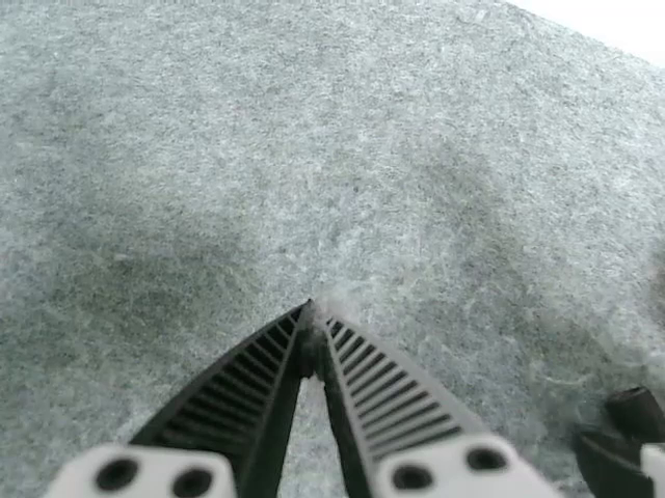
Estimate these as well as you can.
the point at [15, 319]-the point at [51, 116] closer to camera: The point at [15, 319]
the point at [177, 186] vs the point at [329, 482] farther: The point at [177, 186]
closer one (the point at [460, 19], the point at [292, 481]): The point at [292, 481]
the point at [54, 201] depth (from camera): 20cm
